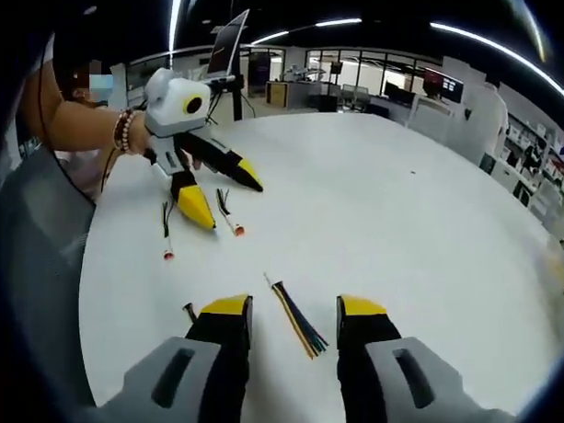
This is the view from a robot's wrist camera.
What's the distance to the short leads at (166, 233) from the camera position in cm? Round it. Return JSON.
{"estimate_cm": 20}
